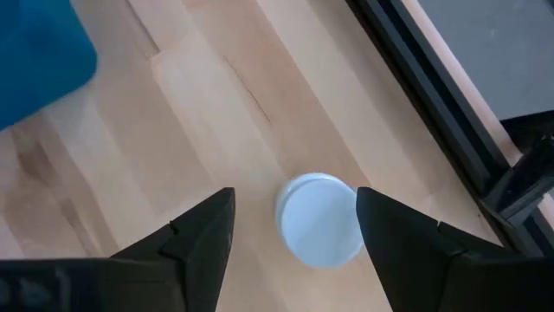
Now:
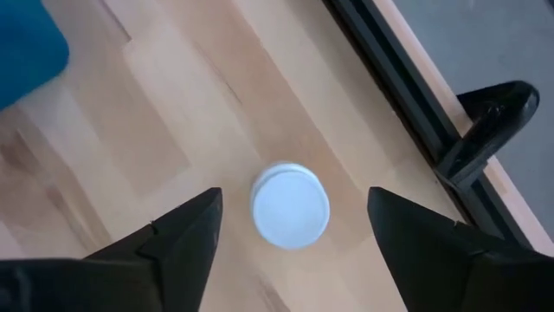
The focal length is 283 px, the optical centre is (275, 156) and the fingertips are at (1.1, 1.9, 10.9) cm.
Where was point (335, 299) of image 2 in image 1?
out of view
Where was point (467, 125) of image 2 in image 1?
[515, 154]
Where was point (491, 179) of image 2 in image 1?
[547, 218]
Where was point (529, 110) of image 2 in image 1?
out of view
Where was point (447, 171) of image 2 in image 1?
[496, 203]
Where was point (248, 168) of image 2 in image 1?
[273, 184]
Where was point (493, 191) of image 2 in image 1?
[551, 231]
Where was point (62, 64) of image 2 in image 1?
[90, 74]
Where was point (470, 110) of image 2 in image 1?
[517, 139]
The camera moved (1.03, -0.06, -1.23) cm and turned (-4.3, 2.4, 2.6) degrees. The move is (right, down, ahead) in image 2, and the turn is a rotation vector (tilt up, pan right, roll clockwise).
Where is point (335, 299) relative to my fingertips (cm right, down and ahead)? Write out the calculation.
In image 1: out of view, so can't triangulate
Depth by eye ≈ 20.2 cm
Right of the camera = (x - centre x) × depth / focal length = (335 - 275) × 20.2 / 283 = 4.3 cm
Down from the camera = (y - centre y) × depth / focal length = (299 - 156) × 20.2 / 283 = 10.2 cm
Offset = (right, down, depth) - fingertips = (4.3, 10.2, 20.2) - (1.1, 1.9, 10.9) = (3.2, 8.3, 9.3) cm
Between the fingers? no
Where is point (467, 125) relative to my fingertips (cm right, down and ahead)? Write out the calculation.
In image 1: (515, 154)
Lens distortion: small
Without the rotation = (515, 154) rotated by (4.3, -2.4, -2.6) degrees = (496, 123)
Shift in x = 496 - 467 = 29 px
Pixels from centre = 496 - 275 = 221 px
Depth = (focal length × move right - pixels from centre × move ahead) / shift = (283 × 1.03 - 221 × (-1.23)) / 29 = (291.49 - (-271.83)) / 29 = 563.32 / 29 = 19.4 cm
Right of the camera ≈ 13.4 cm
Down from the camera ≈ -2.2 cm
Offset = (right, down, depth) - fingertips = (13.4, -2.2, 19.4) - (1.1, 1.9, 10.9) = (12.3, -4.1, 8.5) cm
Between the fingers? no
